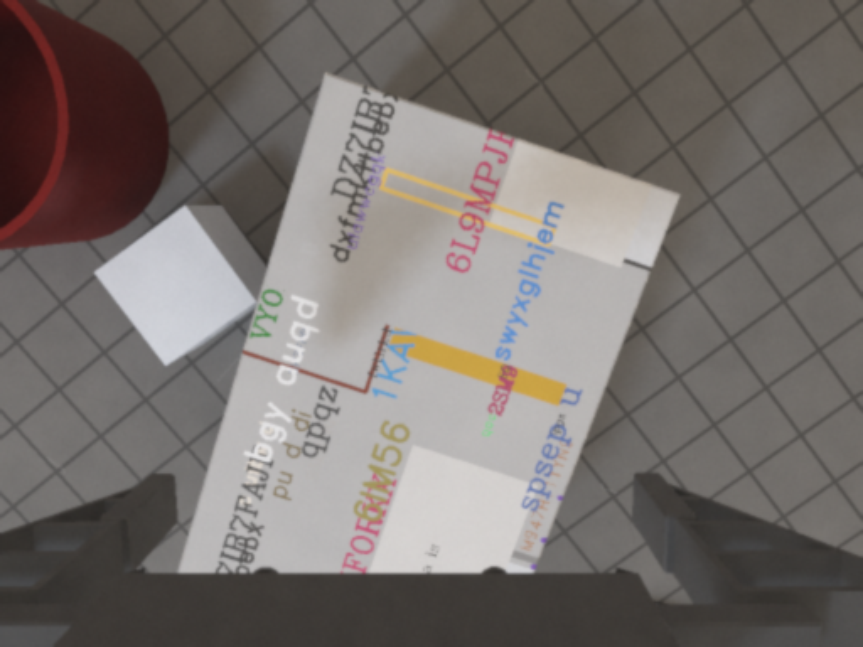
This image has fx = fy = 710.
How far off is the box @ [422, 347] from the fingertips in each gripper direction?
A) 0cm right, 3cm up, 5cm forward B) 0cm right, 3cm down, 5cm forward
A

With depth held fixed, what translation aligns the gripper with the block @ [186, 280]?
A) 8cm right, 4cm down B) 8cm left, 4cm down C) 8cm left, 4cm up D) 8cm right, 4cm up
C

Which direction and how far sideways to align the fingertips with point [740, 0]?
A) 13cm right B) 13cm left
A

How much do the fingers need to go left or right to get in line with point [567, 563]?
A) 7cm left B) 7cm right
B

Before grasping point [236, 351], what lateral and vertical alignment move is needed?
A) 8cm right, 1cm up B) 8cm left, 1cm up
B

